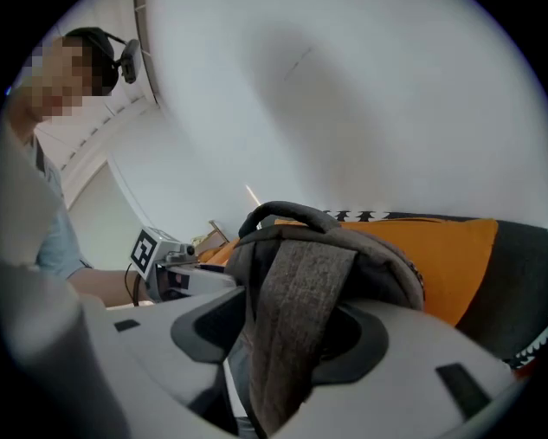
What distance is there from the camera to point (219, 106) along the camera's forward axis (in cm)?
44.3

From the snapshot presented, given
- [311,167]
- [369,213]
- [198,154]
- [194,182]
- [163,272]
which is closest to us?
[163,272]

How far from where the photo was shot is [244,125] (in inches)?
16.95

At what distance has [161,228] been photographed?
139.4 centimetres

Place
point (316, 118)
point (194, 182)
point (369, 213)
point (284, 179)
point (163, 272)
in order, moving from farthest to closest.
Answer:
point (194, 182) → point (284, 179) → point (369, 213) → point (316, 118) → point (163, 272)

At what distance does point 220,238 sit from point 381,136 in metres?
1.781

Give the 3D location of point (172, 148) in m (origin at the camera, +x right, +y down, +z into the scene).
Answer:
(-1.318, -0.926, 1.337)

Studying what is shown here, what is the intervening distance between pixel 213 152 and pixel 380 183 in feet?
3.401

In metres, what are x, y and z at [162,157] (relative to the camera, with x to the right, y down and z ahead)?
(-1.441, -0.807, 1.298)

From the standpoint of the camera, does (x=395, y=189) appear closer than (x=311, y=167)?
Yes

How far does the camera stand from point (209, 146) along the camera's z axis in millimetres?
849

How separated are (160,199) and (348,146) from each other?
1.959 metres

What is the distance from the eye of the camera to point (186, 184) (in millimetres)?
1474

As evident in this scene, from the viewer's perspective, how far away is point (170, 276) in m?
0.158

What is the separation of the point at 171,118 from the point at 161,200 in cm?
108.1

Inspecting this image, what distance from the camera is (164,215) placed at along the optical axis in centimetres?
139.6

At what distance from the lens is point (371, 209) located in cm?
27.0

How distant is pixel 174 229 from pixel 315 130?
1874 millimetres

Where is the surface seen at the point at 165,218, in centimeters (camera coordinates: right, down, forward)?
(-139.0, -1.4, 140.8)

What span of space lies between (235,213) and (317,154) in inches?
62.43

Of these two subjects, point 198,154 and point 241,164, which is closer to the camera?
point 241,164

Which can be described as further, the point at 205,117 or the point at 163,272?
the point at 205,117

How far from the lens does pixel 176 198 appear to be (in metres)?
1.439
